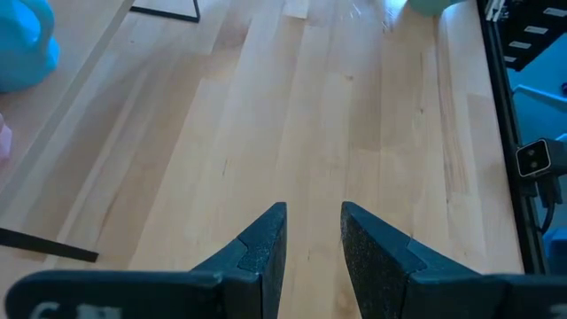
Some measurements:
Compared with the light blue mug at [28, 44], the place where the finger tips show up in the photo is lower.
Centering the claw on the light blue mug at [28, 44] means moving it 21 centimetres left and 7 centimetres up.
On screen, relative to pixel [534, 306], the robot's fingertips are higher.
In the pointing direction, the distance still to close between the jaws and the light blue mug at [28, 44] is 14 centimetres.
